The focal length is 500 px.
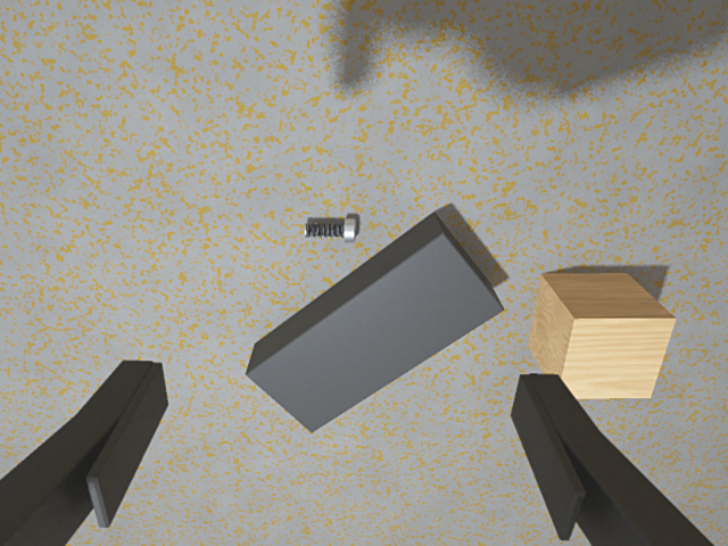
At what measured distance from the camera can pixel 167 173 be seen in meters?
0.305

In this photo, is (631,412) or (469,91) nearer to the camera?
(469,91)

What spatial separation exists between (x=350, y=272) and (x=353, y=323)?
4.1 centimetres

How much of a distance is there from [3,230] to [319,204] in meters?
0.203

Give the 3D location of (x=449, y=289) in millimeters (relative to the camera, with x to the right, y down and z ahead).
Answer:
(51, 10, 302)

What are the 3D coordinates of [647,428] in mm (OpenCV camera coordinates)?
(224, 123, 404)

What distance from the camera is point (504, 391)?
1.263ft

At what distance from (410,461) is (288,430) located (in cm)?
10.3

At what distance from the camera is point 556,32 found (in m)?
0.276

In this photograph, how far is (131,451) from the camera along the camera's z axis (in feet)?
0.329

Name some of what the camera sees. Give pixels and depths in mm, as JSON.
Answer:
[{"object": "bolt", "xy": [333, 230], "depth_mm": 312}, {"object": "box", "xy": [373, 325], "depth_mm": 313}, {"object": "cube", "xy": [600, 333], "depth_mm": 294}]

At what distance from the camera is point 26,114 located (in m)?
0.288

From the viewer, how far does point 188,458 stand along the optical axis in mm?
410

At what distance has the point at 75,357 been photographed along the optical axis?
0.363 metres

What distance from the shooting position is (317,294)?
1.129 ft

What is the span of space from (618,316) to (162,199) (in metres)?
0.281
